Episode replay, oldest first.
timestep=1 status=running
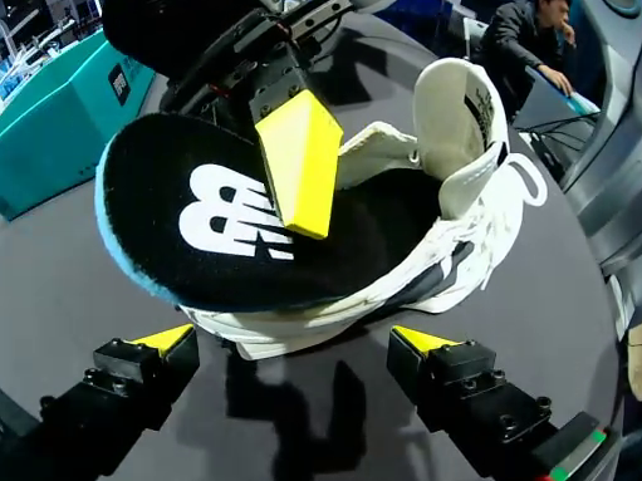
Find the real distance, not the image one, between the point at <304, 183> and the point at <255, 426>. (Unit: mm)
173
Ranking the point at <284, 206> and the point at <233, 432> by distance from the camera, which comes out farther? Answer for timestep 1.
point at <233, 432>
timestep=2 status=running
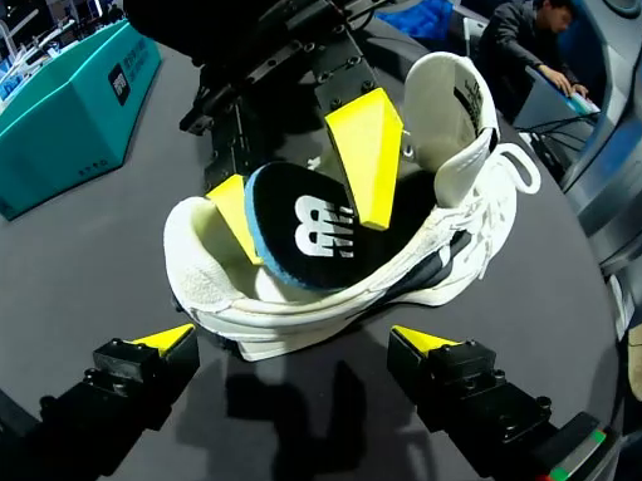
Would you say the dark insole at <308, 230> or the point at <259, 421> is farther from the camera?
point at <259, 421>
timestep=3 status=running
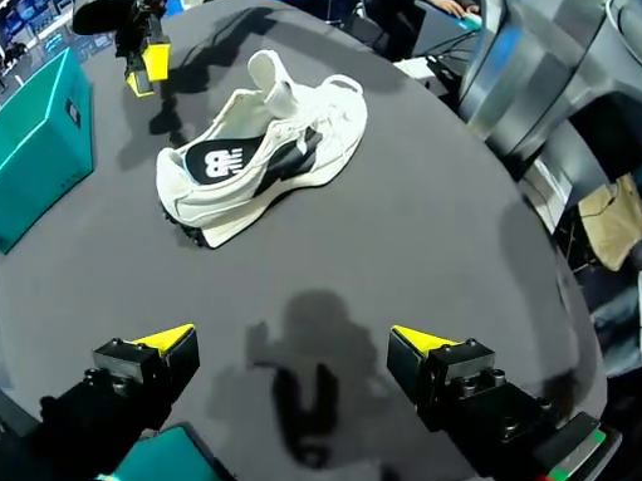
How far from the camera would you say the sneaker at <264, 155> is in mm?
229
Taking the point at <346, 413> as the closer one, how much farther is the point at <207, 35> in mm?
227
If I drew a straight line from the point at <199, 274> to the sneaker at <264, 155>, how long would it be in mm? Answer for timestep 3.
153
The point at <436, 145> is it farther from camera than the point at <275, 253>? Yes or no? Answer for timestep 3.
yes
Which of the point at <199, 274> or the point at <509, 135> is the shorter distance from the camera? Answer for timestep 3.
point at <199, 274>
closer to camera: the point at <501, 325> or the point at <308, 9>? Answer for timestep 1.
point at <308, 9>
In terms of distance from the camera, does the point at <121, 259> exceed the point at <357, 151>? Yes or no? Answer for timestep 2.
yes
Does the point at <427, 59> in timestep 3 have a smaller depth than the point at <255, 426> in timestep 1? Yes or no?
no
